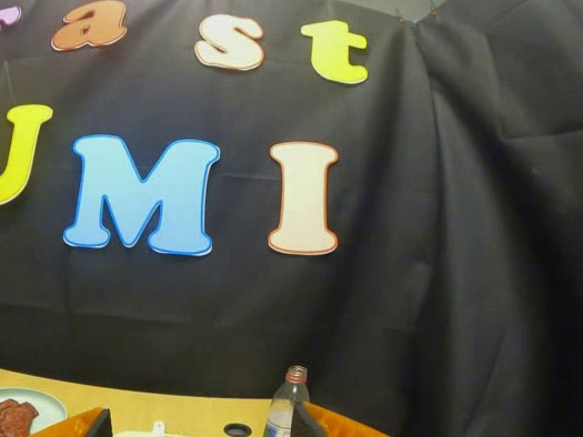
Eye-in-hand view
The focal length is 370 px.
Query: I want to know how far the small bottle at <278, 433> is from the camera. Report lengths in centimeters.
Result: roughly 40.9 cm
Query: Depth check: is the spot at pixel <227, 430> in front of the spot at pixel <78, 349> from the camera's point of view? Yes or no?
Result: yes
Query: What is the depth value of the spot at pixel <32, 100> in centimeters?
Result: roughly 67.7 cm
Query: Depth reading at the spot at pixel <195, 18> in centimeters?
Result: roughly 82.6 cm
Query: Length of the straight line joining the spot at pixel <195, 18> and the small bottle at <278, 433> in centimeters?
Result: roughly 108.5 cm
